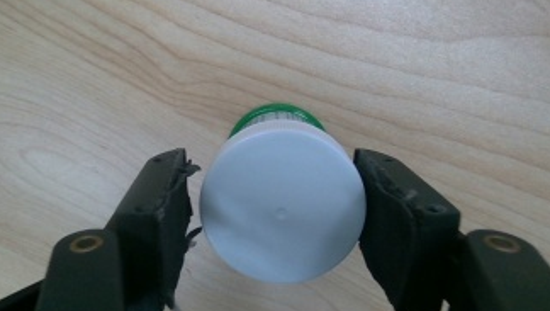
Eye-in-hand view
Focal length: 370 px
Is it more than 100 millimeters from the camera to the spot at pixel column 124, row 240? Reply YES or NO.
NO.

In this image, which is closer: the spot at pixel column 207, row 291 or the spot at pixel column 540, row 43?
The spot at pixel column 540, row 43.

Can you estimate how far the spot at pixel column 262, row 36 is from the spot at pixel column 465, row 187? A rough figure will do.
About 94 millimeters.

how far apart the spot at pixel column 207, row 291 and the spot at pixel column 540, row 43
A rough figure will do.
About 154 millimeters.

